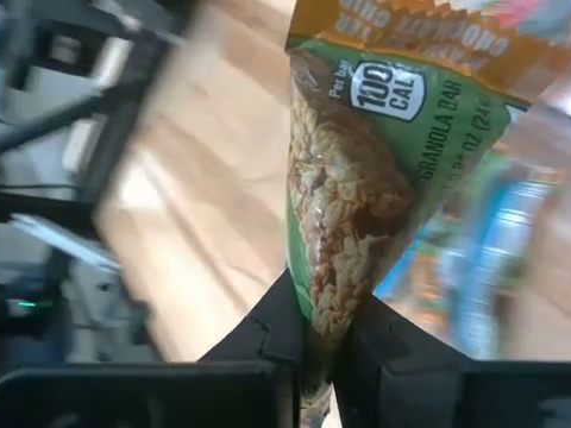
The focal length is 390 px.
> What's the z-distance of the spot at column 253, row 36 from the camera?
approximately 41.7 cm
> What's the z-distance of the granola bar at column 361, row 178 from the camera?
approximately 7.2 cm
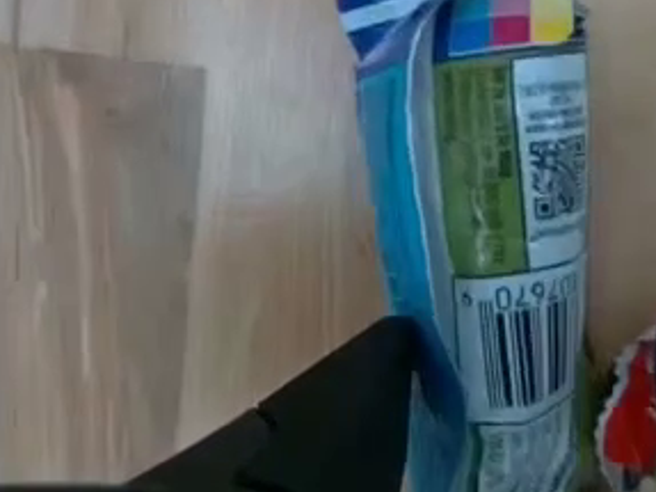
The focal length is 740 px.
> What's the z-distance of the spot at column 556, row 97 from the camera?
approximately 9.2 cm
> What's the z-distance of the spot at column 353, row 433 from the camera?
approximately 7.5 cm
